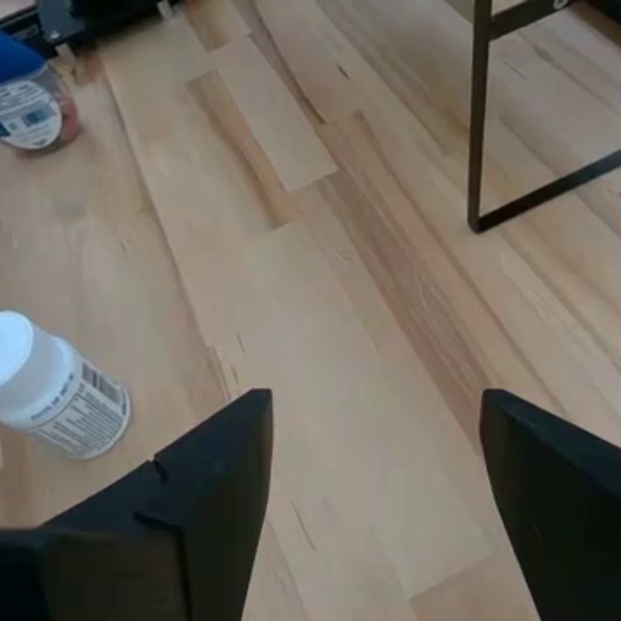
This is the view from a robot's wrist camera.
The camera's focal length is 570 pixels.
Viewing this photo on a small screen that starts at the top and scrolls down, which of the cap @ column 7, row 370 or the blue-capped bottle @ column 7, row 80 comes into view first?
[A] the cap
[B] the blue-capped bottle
B
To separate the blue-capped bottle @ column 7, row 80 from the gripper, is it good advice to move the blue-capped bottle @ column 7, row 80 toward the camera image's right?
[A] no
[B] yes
A
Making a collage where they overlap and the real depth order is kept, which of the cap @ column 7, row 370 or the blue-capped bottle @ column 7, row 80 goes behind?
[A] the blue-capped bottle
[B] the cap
A
